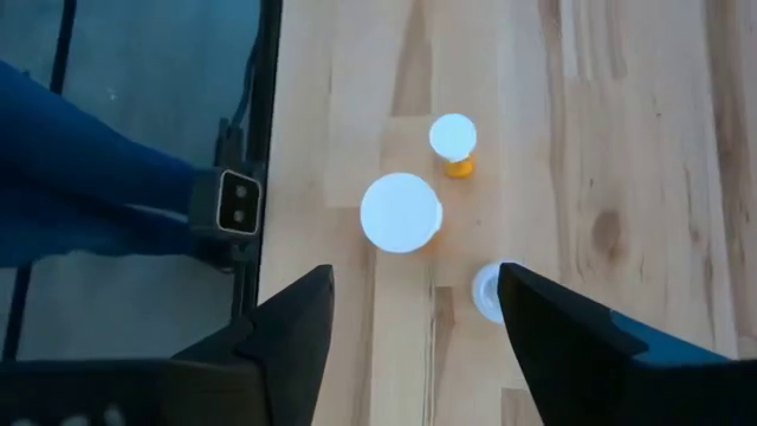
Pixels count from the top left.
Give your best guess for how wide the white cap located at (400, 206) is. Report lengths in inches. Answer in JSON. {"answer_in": 1.7}
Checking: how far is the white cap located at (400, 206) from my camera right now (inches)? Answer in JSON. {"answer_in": 8.2}
